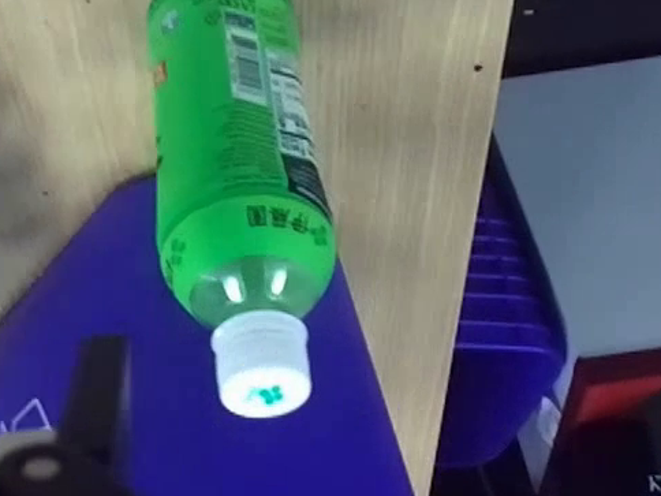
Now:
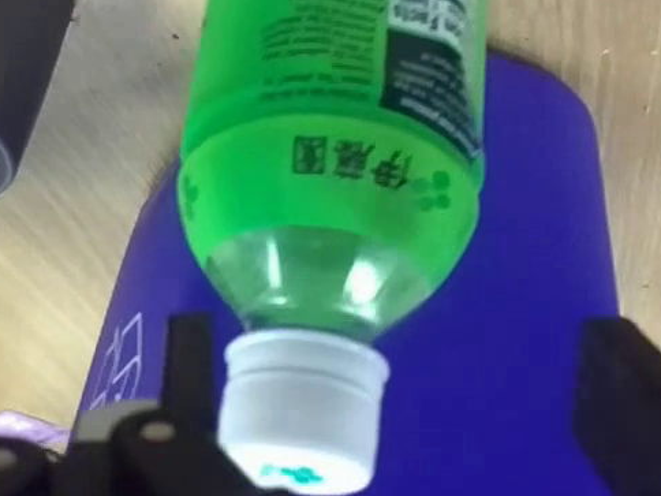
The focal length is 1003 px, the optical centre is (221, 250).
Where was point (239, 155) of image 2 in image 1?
[217, 218]
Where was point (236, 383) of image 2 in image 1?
[227, 347]
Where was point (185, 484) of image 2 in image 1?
on the gripper
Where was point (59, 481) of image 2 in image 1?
on the gripper
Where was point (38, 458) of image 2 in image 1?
on the gripper
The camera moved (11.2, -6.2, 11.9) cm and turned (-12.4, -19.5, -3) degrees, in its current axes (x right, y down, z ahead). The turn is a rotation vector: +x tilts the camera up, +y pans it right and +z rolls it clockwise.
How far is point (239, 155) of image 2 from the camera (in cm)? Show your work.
Match in image 1: (217, 218)
Lens distortion: small
Without the rotation = (217, 218) rotated by (12.4, 19.5, 3) degrees = (587, -6)
Disparity in x = 587 - 239 = 348 px
Pixels from centre = 587 - 221 = 366 px
Depth = (focal length * move right - pixels from centre * move ahead) / disparity = (1003 * 11.2 - 366 * 11.9) / 348 = (11233.6 - 4355.4) / 348 = 6878.2 / 348 = 19.8 cm
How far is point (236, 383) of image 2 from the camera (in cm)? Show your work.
Match in image 1: (227, 347)
Lens distortion: small
Without the rotation = (227, 347) rotated by (12.4, 19.5, 3) degrees = (585, 136)
Disparity in x = 585 - 236 = 349 px
Pixels from centre = 585 - 221 = 364 px
Depth = (focal length * move right - pixels from centre * move ahead) / disparity = (1003 * 11.2 - 364 * 11.9) / 349 = (11233.6 - 4331.6) / 349 = 6902 / 349 = 19.8 cm
